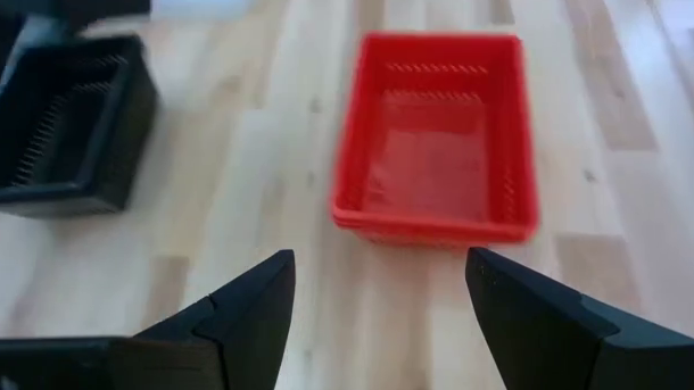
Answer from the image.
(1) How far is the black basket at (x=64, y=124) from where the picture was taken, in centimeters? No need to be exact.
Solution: 35 centimeters.
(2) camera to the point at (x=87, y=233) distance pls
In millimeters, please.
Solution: Approximately 302 millimeters.
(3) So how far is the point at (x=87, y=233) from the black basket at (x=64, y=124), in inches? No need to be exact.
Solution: Just about 5 inches.
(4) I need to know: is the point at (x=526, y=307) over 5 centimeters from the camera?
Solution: Yep
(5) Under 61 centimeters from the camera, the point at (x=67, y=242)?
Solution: Yep
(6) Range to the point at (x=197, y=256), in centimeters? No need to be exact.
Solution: I'd say 28 centimeters.
